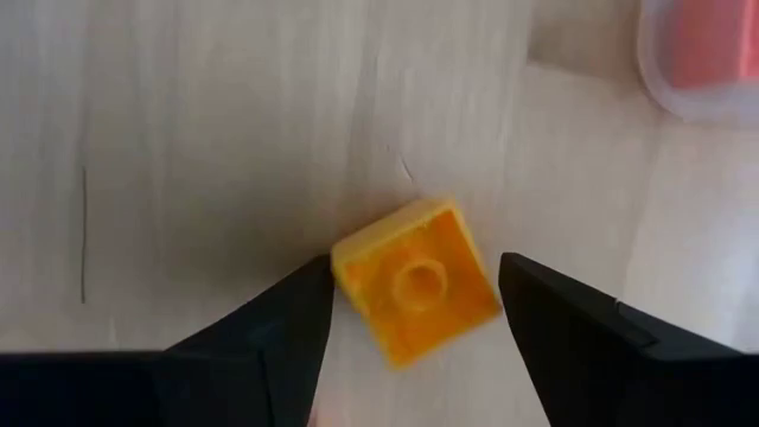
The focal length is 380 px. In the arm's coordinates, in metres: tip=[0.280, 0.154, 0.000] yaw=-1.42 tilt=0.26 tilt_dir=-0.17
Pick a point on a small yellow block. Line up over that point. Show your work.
Small yellow block: at (414, 281)
Where the gripper would land: (416, 279)
Offset right in the picture ≈ -0.003 m
Offset up in the picture ≈ 0.003 m
Picture right, in the arm's axes = (cos(yaw), sin(yaw)) = (cos(-1.42), sin(-1.42)) = (0.150, -0.989)
Picture up, in the arm's axes = (-sin(yaw), cos(yaw)) = (0.989, 0.150)
Move = offset right · picture right + offset up · picture up = -0.003 · (0.150, -0.989) + 0.003 · (0.989, 0.150) = (0.003, 0.003) m
Target = tip + move = (0.280, 0.154) + (0.003, 0.003) = (0.283, 0.157) m
Distance to move = √(0.003² + 0.003²) = 0.004 m
Lined up before the move (within 0.02 m)? 0.004 < 0.02, so yes
